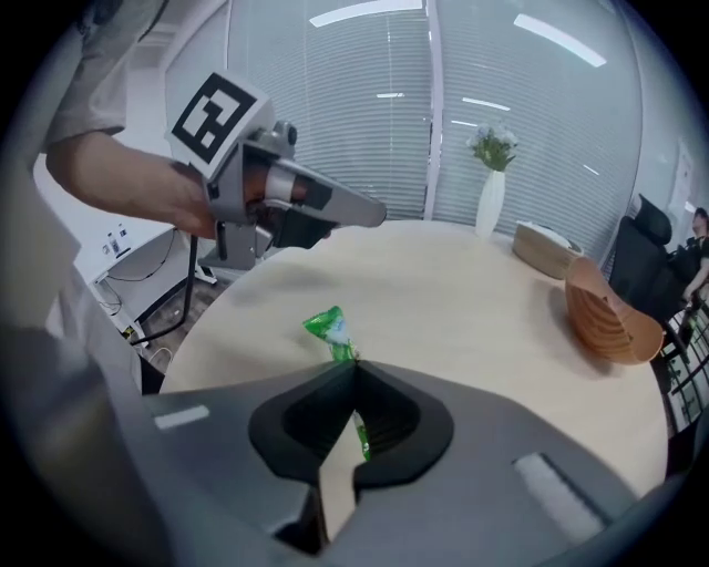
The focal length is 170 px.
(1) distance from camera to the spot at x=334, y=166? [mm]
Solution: 667 mm
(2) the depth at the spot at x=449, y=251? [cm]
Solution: 38.6 cm
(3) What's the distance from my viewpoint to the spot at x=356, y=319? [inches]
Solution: 9.0 in
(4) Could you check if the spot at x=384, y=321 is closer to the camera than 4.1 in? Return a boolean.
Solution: False
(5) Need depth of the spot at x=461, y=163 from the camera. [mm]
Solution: 498 mm
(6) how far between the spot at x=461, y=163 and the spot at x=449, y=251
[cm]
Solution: 42.4 cm
